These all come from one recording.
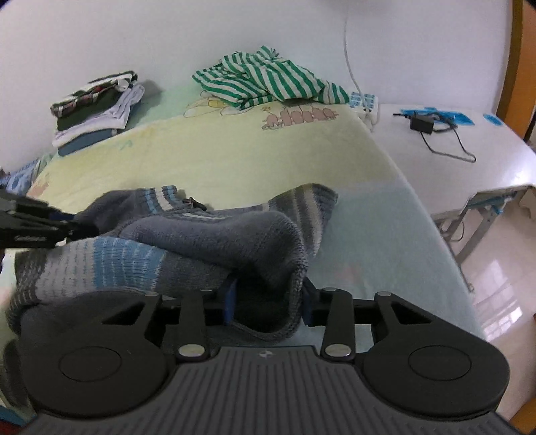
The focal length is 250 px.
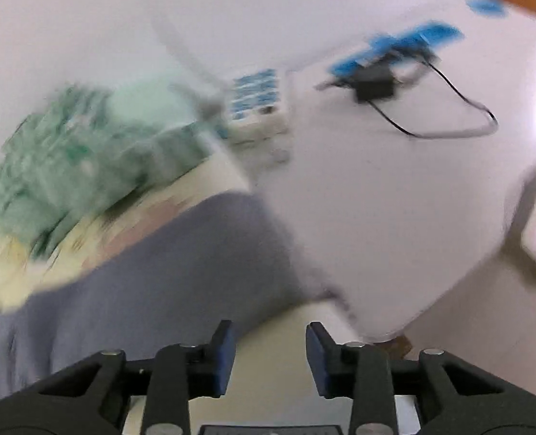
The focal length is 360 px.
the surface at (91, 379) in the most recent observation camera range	7 centimetres.
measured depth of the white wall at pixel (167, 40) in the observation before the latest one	52 centimetres.
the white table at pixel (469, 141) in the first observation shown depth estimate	53 centimetres.
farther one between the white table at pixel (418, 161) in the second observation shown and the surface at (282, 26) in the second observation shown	The surface at (282, 26) in the second observation shown.
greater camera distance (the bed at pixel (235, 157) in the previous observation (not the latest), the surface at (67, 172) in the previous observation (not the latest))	The surface at (67, 172) in the previous observation (not the latest).
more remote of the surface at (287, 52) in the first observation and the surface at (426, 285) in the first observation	The surface at (287, 52) in the first observation.
